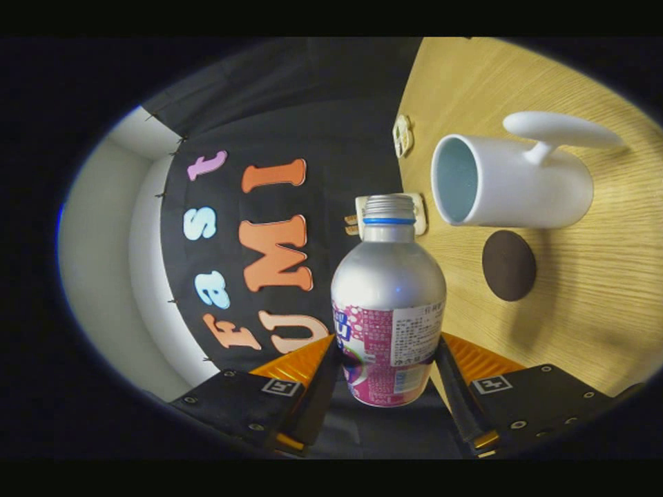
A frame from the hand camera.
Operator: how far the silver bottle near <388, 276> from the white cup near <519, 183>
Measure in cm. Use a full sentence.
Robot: The Euclidean distance from the silver bottle near <388, 276> to the white cup near <519, 183> measures 10.1 cm.
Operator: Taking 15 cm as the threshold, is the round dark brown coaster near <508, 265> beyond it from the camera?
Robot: Yes.
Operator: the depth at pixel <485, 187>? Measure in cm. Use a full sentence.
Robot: Pixel <485, 187> is at a depth of 10.0 cm.
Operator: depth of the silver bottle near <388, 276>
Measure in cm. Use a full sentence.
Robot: The depth of the silver bottle near <388, 276> is 10.0 cm.
